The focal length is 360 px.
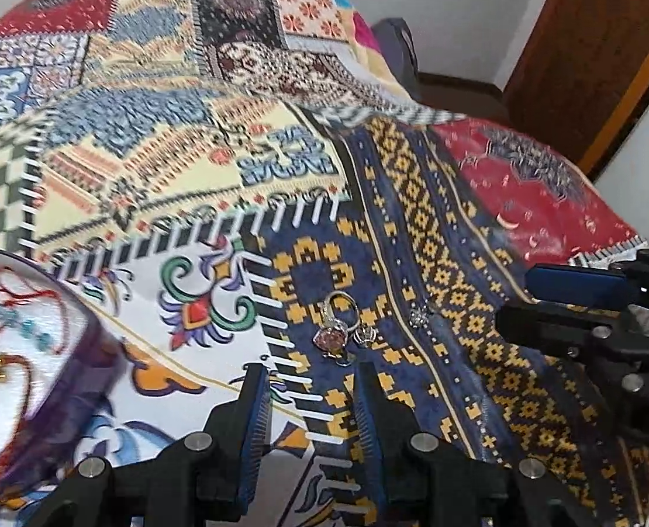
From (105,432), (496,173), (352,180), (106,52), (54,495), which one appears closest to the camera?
(54,495)

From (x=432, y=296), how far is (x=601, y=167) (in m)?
1.177

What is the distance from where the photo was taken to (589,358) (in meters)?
0.099

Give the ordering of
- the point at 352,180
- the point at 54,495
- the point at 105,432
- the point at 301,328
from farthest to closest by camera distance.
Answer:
the point at 352,180 > the point at 301,328 > the point at 105,432 > the point at 54,495

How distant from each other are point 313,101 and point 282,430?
0.385m

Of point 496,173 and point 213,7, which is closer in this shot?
point 496,173

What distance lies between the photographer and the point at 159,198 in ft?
0.517

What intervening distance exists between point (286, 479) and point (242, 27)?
1.953 ft

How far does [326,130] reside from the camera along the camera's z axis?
0.217 metres

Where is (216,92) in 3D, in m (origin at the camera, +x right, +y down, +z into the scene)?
(-0.076, -0.125, 0.230)

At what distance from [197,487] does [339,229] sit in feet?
0.460

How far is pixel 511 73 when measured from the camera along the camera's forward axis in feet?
5.596

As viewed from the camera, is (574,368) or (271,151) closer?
(574,368)

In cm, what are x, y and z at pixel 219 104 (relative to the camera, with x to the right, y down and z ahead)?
(-6.7, -10.4, 21.0)

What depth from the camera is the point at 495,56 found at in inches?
66.21

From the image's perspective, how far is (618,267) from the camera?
0.183 m

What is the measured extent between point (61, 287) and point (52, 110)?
0.165 meters

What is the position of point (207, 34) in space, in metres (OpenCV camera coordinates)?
(-0.173, -0.351, 0.443)

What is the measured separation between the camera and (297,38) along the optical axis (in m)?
0.520

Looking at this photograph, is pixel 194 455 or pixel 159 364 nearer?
pixel 194 455

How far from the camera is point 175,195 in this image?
16.0cm

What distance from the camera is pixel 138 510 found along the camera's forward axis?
2.24 inches

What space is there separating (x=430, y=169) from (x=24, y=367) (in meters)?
0.238
